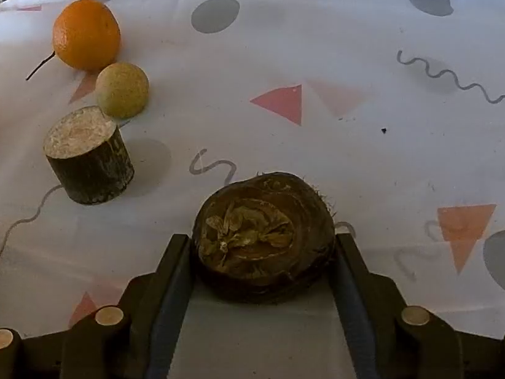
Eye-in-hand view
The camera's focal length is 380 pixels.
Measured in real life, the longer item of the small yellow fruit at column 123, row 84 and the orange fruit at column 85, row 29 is the orange fruit.
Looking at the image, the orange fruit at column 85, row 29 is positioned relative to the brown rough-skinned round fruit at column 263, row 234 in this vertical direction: up.
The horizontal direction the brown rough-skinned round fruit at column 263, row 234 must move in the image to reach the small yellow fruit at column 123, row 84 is left.
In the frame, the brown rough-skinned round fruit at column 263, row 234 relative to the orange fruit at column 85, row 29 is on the right.
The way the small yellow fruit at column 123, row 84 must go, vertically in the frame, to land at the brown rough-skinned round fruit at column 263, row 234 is down.
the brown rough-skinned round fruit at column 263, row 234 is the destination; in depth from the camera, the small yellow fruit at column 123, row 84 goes closer
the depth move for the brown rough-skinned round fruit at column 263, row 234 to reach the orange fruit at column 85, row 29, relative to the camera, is farther
